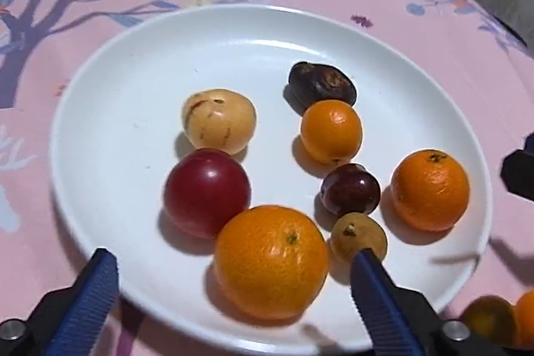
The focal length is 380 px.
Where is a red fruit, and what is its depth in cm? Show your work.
Location: (206, 188)
Opposite edges: (171, 222), (238, 163)
Size in the image = √((238 - 171)² + (222 - 163)²) = 89 px
True size ≈ 3.9 cm
Distance from the camera = focal length · true size / size in the image = 380 · 3.9 / 89 = 16.7 cm
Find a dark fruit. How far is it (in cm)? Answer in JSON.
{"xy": [348, 188], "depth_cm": 17.8}
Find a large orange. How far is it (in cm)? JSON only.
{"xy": [270, 251], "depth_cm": 13.4}
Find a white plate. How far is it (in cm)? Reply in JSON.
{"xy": [117, 140], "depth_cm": 21.1}
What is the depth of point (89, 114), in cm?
20.5
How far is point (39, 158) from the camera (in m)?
0.209
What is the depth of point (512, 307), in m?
0.137
